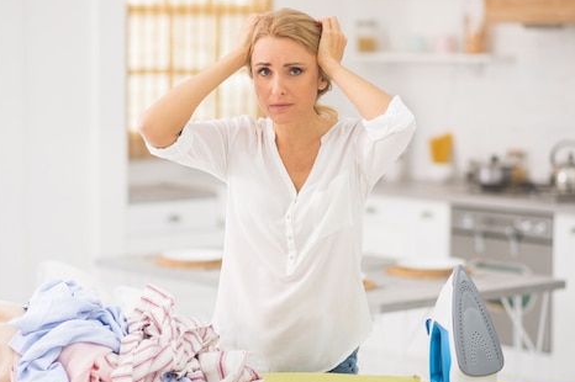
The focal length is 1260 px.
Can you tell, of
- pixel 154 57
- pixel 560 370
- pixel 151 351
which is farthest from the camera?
pixel 154 57

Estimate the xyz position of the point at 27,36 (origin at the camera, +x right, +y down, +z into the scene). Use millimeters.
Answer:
(-1137, -678, 5486)

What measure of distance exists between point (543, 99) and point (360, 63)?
1.24 meters

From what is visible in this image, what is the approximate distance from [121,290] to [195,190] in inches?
112

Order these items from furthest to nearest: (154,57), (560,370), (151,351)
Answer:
1. (154,57)
2. (560,370)
3. (151,351)

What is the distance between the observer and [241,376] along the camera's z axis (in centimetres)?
254

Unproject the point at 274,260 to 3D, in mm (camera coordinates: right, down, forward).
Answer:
(-27, 146, 2640)

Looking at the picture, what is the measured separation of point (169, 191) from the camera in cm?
652

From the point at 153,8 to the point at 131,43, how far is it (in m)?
0.23

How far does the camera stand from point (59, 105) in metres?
5.63

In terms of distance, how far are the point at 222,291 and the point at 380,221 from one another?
362cm

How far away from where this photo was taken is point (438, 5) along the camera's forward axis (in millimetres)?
6913

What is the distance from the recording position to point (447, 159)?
6786mm

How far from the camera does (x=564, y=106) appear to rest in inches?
249

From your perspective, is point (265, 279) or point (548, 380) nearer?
point (265, 279)

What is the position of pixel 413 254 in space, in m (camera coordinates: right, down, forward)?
(0.62, 0.31, 6.15)

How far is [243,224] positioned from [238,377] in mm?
326

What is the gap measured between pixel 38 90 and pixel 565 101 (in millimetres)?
2605

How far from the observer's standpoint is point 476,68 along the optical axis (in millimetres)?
6740

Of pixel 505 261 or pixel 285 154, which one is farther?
pixel 505 261

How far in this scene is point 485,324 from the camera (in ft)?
8.51

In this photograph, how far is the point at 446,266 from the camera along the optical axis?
456cm

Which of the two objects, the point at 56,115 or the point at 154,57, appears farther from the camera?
the point at 154,57
